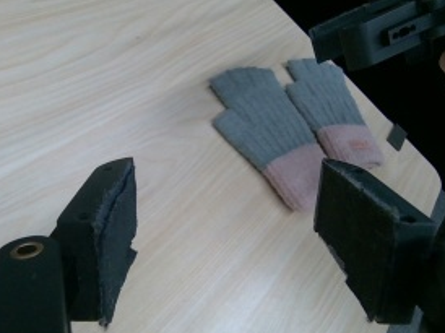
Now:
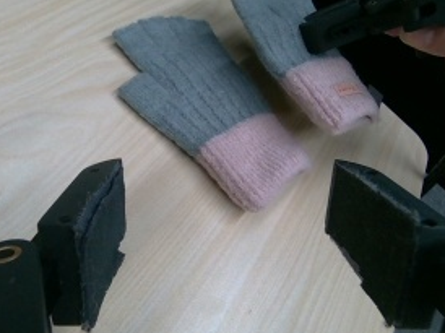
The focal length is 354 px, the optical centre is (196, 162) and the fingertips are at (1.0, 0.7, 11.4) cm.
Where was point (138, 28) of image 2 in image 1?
[226, 76]
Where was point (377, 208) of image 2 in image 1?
[361, 206]
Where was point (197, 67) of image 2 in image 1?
[265, 106]
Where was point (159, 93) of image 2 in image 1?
[240, 124]
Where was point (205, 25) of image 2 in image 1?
[271, 73]
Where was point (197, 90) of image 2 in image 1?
[265, 123]
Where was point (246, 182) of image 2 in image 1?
[297, 191]
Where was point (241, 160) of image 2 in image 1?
[294, 176]
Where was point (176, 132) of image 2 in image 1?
[250, 153]
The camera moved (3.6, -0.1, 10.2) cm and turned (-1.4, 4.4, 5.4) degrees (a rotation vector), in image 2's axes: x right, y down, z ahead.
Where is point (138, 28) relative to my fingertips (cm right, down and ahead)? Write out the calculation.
Match in image 1: (226, 76)
Lens distortion: small
Corrected for the turn = (226, 76) rotated by (1.4, -4.4, -5.4) degrees = (190, 66)
Parallax in x = 190 - 138 = 52 px
Pixels from centre = 190 - 196 = -6 px
Depth = (focal length · move right - pixels from centre · move ahead) / parallax = (354 · 3.6 - (-6) · 10.2) / 52 = (1274.4 - (-61.2)) / 52 = 1335.6 / 52 = 25.7 cm
Right of the camera = (x - centre x) · depth / focal length = (138 - 196) · 25.7 / 354 = -4.2 cm
Down from the camera = (y - centre y) · depth / focal length = (28 - 162) · 25.7 / 354 = -9.7 cm
Offset = (right, down, depth) - fingertips = (-4.2, -9.7, 25.7) - (1.0, 0.7, 11.4) = (-5.2, -10.4, 14.3) cm
Is that point where the fingertips would close? no
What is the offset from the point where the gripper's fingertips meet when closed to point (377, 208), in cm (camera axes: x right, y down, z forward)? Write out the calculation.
Match in image 1: (361, 206)
Lens distortion: too large to triangulate
Depth ≈ 7.9 cm
Right of the camera = (x - centre x) · depth / focal length = (377 - 196) · 7.9 / 354 = 4.0 cm
Down from the camera = (y - centre y) · depth / focal length = (208 - 162) · 7.9 / 354 = 1.0 cm
Offset = (right, down, depth) - fingertips = (4.0, 1.0, 7.9) - (1.0, 0.7, 11.4) = (3.0, 0.3, -3.5) cm
Is that point where the fingertips would close? maybe
